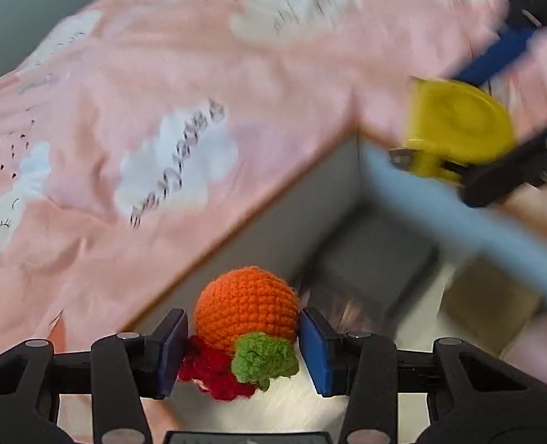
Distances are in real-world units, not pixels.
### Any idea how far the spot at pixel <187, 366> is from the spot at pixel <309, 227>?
179 mm

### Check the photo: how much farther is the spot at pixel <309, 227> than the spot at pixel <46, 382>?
226 mm

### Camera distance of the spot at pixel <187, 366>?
137 mm

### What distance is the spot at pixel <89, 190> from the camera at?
451 mm

